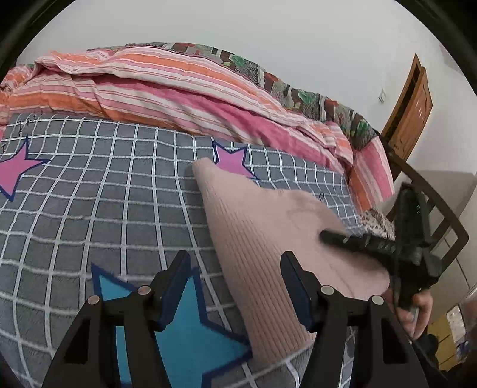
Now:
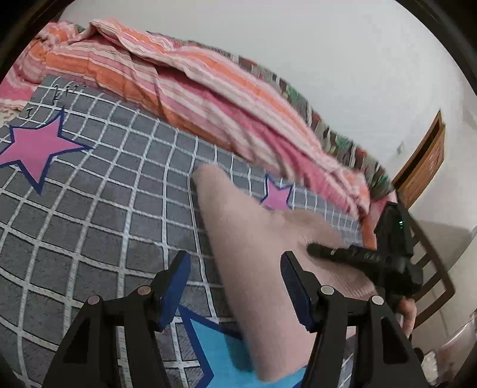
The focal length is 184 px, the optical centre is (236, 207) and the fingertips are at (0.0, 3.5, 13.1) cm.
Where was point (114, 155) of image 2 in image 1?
[67, 159]
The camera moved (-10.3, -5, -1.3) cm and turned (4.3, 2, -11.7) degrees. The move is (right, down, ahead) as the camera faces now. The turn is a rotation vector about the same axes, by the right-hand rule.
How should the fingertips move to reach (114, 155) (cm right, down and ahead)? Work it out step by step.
Match in image 1: (67, 159)
Lens distortion: too large to triangulate
Depth by eye ≈ 22.4 cm
Right of the camera ≈ -18.4 cm
Down from the camera ≈ -7.8 cm
From the fingertips = (right, down, depth) - fingertips = (-18.4, -7.8, 22.4) - (0.0, 3.5, 13.1) = (-18.4, -11.3, 9.3) cm
Between the fingers? no
